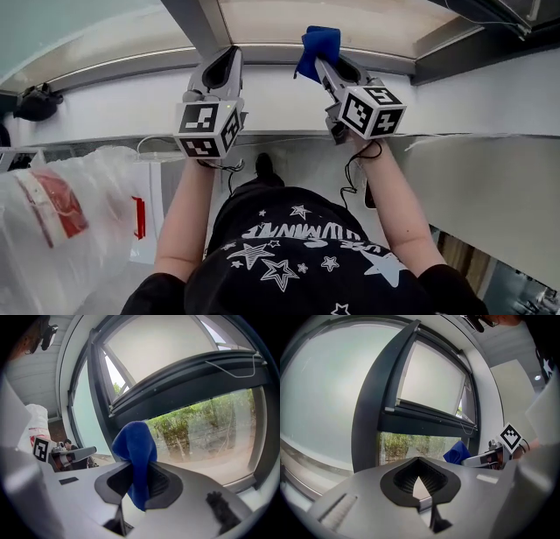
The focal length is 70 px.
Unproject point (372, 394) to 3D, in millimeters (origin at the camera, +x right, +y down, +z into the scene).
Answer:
(-138, -97, 164)

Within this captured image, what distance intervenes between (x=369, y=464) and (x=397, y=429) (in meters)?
0.153

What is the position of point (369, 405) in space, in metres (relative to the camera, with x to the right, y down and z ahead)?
(-0.144, -0.059, 0.160)

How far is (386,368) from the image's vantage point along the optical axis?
0.577 ft

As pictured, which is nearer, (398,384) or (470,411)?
(398,384)

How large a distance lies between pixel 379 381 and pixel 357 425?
0.153m

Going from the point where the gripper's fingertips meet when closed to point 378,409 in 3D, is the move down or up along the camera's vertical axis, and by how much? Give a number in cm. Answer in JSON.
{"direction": "up", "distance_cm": 10.2}

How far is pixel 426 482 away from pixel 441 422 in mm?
291

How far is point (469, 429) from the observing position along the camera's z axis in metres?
0.493

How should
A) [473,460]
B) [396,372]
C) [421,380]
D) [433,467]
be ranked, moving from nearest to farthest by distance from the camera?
1. [433,467]
2. [473,460]
3. [396,372]
4. [421,380]

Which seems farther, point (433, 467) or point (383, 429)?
point (383, 429)

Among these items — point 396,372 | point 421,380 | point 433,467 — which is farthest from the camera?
point 421,380

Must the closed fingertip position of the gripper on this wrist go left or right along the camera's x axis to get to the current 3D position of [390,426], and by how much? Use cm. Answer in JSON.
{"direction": "left", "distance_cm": 11.2}

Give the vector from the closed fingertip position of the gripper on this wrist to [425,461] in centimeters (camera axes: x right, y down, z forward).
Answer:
(0.1, 0.0, -1.8)

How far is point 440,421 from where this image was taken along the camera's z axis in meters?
0.328

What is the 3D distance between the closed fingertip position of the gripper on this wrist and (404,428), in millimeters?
165

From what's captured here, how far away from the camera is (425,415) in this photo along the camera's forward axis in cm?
27.7

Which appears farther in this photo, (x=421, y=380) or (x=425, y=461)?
(x=421, y=380)

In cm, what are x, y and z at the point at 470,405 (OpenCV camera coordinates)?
(61.1, -24.2, 64.5)

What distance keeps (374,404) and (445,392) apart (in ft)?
2.280

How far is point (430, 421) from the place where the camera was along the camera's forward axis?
30.8 centimetres

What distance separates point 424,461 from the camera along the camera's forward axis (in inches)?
3.68

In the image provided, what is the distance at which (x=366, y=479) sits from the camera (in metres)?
0.042

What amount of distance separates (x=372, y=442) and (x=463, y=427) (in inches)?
21.02

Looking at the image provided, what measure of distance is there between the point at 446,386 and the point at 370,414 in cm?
76.0

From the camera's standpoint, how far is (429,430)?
0.308 meters

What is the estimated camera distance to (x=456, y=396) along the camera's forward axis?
0.731 m
